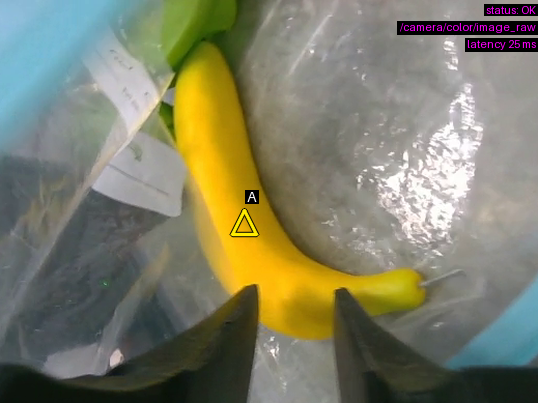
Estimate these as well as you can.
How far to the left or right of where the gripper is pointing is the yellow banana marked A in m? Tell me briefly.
It's 0.023 meters to the left.
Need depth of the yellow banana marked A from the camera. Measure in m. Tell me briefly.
The camera is 0.180 meters from the yellow banana marked A.
